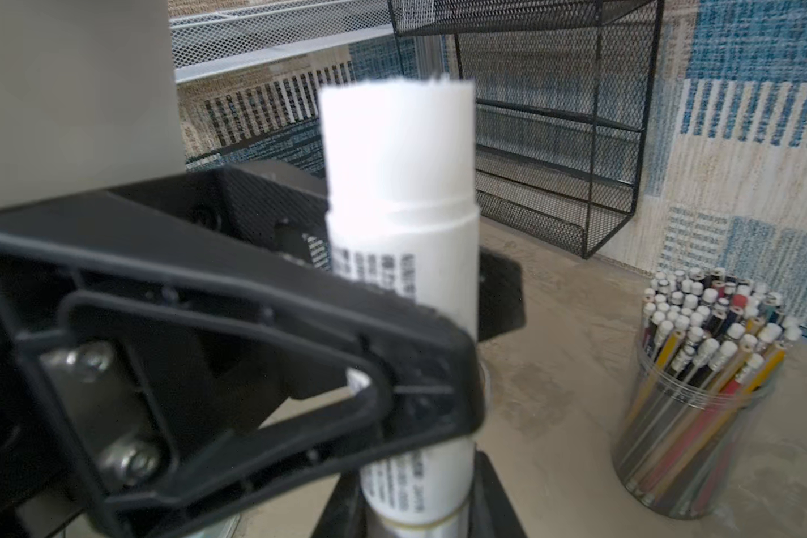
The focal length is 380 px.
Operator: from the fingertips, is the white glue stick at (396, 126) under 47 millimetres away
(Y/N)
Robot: N
